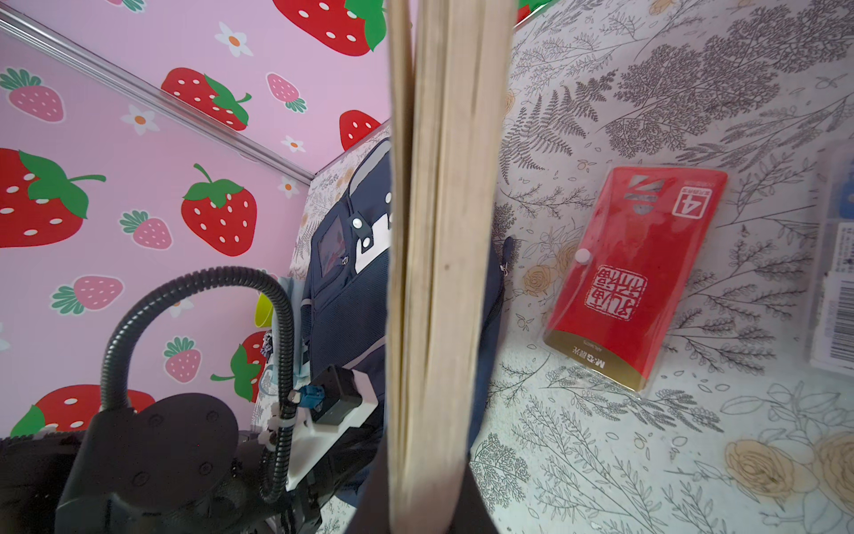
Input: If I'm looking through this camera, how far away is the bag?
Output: 42 cm
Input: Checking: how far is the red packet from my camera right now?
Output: 24 cm
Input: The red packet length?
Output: 16 cm
